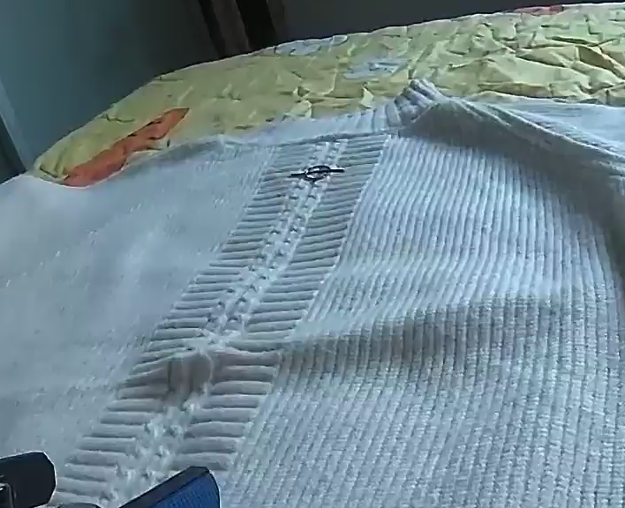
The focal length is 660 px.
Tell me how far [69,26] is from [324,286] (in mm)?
1174

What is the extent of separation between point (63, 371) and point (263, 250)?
13.6cm

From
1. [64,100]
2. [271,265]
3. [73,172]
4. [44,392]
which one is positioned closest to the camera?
[44,392]

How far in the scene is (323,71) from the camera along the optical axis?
0.716 meters

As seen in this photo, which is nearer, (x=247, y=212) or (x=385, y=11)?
(x=247, y=212)

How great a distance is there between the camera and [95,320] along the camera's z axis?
1.246 ft

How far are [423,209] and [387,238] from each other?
32mm

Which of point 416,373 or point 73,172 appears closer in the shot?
point 416,373

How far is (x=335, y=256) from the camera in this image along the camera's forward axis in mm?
361

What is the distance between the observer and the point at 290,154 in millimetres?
496

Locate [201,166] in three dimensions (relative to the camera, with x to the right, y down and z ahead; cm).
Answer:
(-9.2, -7.2, 53.3)

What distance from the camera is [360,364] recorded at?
0.897 feet

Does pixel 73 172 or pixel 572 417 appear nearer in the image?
pixel 572 417

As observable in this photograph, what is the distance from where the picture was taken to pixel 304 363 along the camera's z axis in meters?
0.282

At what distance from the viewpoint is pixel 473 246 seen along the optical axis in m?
0.326

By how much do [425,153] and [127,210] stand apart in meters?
0.236

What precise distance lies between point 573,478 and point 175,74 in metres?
0.892

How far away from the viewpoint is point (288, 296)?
13.11 inches

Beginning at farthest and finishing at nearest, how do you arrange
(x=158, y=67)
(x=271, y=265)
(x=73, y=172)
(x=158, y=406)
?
(x=158, y=67), (x=73, y=172), (x=271, y=265), (x=158, y=406)

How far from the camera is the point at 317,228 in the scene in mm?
391

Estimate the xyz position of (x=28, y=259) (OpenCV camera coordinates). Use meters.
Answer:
(-0.222, 0.000, 0.479)

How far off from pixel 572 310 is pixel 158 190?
36.2 centimetres

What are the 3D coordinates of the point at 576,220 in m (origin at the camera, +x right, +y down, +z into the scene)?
(0.133, -0.019, 0.315)
